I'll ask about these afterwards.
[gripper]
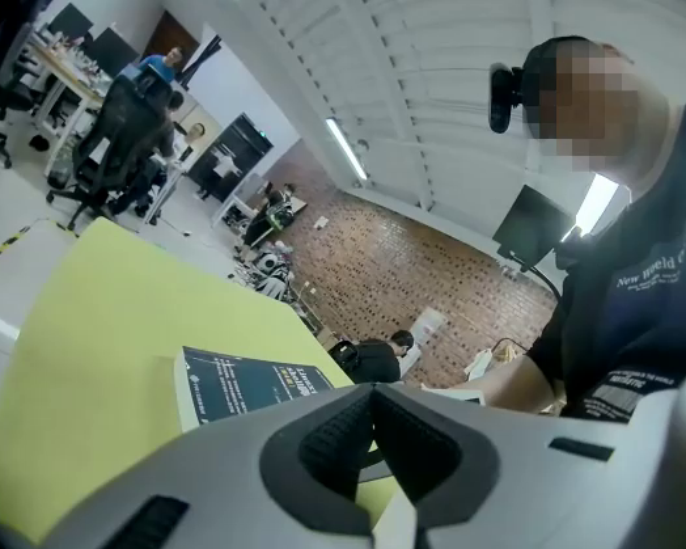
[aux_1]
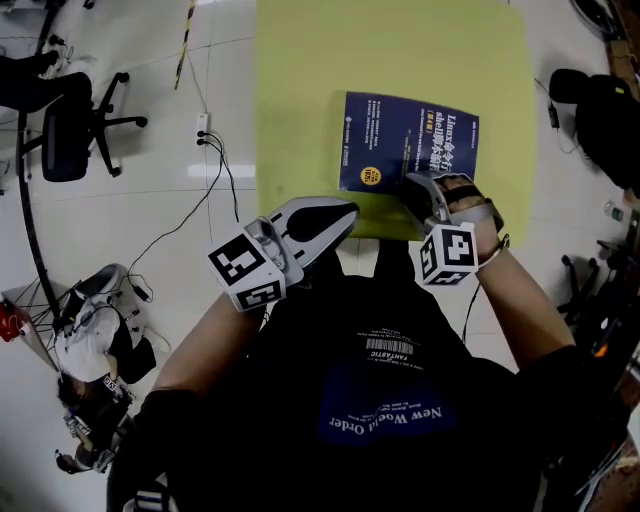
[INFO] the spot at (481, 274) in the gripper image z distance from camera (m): 2.23
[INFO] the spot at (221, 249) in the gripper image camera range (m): 3.03
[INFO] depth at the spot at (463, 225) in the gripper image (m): 2.71
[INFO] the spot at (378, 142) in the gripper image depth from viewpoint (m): 2.60
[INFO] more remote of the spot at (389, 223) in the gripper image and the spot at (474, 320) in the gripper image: spot at (389, 223) in the gripper image
